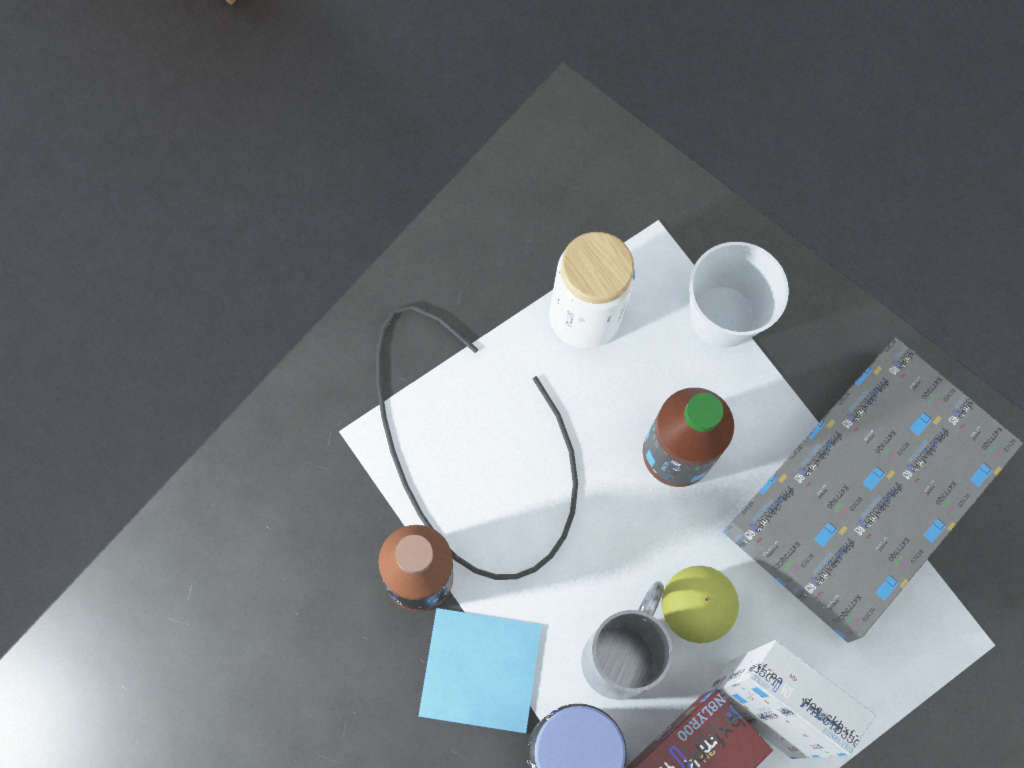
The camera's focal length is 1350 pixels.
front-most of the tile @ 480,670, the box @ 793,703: box
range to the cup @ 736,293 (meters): 1.29
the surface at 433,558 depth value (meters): 1.10
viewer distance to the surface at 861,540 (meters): 1.18
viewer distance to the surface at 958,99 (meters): 2.43
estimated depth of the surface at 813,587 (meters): 1.17
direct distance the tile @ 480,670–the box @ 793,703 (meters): 0.30
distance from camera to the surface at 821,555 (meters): 1.18
